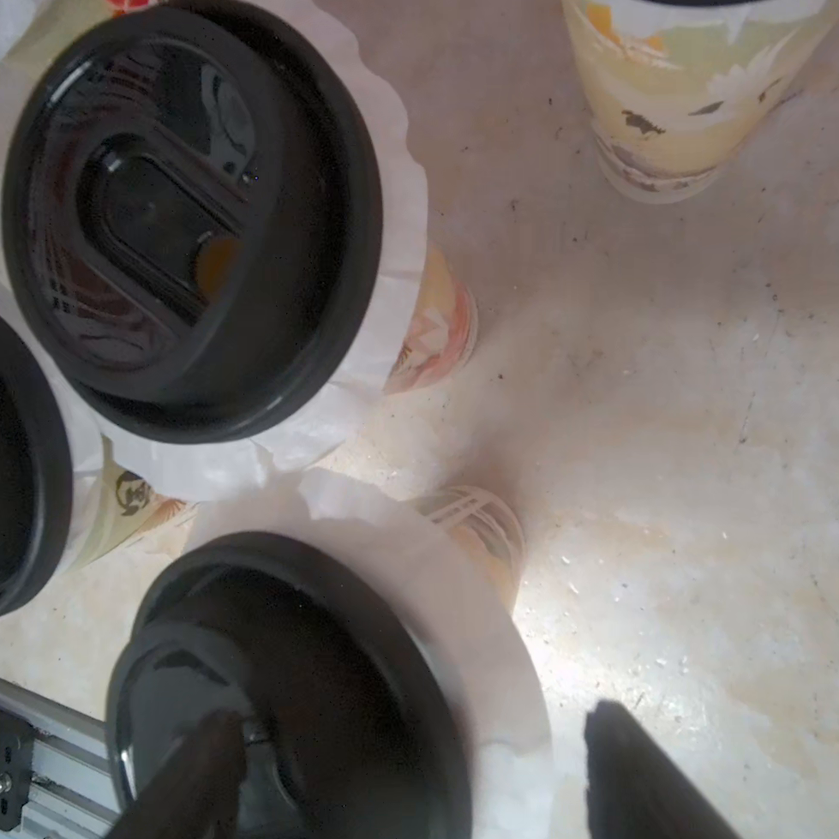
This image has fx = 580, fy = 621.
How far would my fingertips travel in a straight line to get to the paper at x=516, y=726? About 3.0 centimetres from the paper at x=516, y=726.
